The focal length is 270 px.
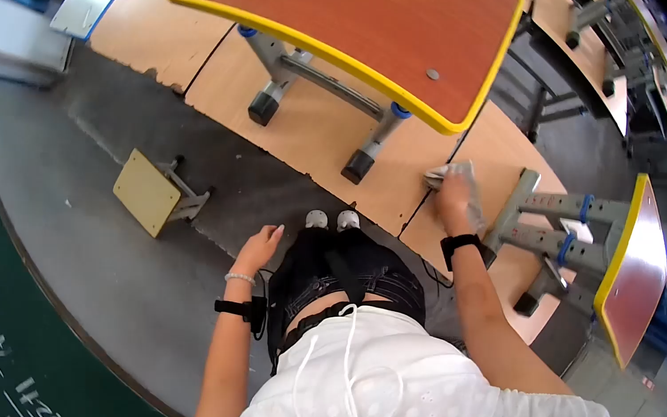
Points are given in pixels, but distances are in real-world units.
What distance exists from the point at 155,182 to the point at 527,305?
4.515 feet

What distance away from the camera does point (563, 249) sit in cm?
35.5

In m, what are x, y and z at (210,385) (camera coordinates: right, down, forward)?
(-0.175, 0.256, 0.305)

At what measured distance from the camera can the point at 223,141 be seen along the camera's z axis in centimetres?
128.0

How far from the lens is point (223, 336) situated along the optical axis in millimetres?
374

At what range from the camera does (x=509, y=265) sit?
2.288ft

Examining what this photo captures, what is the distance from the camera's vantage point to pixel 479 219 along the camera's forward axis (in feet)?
1.999

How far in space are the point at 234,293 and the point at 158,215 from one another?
0.756 m

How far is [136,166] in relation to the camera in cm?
91.5

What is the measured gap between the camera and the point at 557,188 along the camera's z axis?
591 mm

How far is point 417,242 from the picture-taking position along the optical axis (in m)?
0.625

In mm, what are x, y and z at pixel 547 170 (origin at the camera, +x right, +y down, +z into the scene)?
(610, -119, 595)

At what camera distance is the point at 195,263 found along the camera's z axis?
1025 millimetres

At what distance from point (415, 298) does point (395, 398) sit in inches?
11.09

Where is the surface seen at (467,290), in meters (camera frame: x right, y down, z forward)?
(0.216, 0.124, 0.383)

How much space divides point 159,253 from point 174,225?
265 mm

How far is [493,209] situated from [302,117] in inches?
20.65

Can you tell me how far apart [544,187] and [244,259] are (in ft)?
2.550
